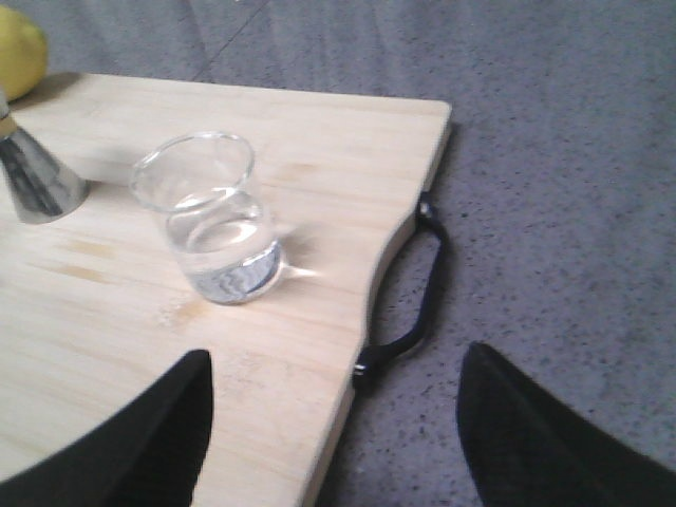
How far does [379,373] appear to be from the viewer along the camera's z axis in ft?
0.689

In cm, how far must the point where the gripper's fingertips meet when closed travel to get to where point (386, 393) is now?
9.4

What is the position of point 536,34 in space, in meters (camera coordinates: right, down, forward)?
(0.150, -0.161, 0.404)

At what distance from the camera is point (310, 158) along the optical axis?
0.295 meters

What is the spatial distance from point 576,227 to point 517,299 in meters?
0.056

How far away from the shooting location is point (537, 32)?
0.405 meters

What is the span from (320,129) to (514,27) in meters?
0.208

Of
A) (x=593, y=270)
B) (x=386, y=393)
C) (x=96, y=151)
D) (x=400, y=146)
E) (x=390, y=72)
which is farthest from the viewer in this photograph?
(x=390, y=72)

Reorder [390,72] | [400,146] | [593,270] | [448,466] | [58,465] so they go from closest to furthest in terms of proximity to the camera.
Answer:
[58,465]
[448,466]
[593,270]
[400,146]
[390,72]

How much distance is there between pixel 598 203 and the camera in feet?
0.871

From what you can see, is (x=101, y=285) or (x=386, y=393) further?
(x=101, y=285)

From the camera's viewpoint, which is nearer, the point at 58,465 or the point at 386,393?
the point at 58,465

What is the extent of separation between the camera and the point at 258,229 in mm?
212

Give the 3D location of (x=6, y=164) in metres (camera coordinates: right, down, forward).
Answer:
(-0.173, -0.040, 0.270)

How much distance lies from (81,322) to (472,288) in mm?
175

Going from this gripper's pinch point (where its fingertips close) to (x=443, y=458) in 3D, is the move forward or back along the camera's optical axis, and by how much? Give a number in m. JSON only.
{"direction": "forward", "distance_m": 0.068}

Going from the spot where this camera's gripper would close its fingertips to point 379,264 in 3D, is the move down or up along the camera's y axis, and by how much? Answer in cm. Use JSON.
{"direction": "up", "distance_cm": 2.2}

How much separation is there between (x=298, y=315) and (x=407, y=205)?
0.081 m

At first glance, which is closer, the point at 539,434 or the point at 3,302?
the point at 539,434

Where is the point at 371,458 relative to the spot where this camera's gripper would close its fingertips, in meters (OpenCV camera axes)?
(0.010, 0.047, 0.071)

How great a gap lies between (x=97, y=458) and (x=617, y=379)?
18.8 cm

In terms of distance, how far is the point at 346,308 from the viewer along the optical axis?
0.215 meters

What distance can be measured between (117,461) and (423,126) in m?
0.263

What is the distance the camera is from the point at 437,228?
25.3 cm

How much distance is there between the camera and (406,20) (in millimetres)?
452

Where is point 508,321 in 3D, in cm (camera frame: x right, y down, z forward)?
(7.1, 3.4, 22.2)

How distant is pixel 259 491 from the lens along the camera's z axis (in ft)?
0.549
